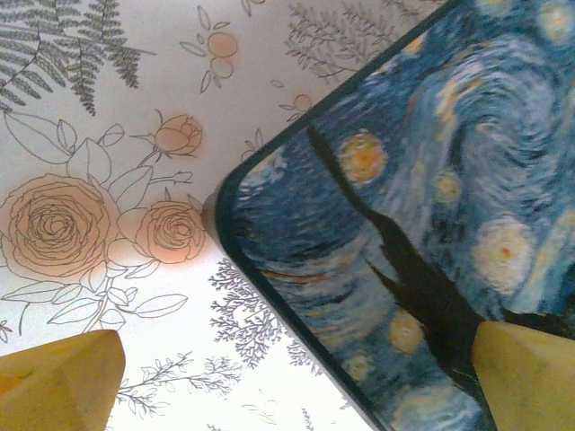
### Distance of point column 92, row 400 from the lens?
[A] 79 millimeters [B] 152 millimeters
[A] 79 millimeters

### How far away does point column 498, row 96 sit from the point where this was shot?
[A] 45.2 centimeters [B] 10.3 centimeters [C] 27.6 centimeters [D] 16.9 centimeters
[B] 10.3 centimeters

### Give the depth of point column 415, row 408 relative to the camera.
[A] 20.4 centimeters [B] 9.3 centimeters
[B] 9.3 centimeters

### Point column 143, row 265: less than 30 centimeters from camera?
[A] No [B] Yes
[B] Yes

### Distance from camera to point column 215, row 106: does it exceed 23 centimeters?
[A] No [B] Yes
[A] No

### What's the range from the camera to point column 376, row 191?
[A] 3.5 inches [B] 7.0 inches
[A] 3.5 inches

